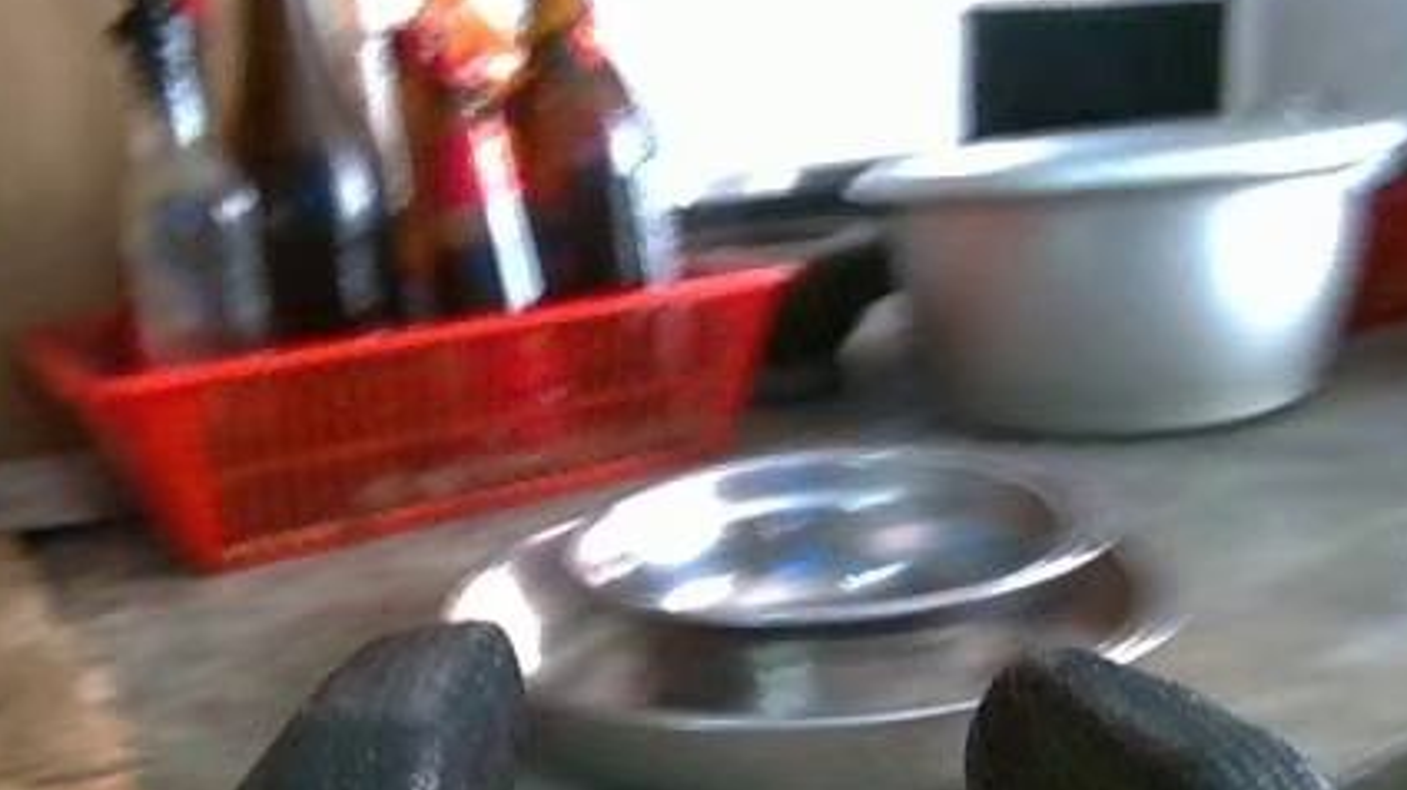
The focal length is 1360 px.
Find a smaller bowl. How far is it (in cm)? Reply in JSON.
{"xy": [804, 542], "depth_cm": 41.3}
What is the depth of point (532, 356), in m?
0.564
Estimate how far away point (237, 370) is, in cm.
49.2
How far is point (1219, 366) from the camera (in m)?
0.595
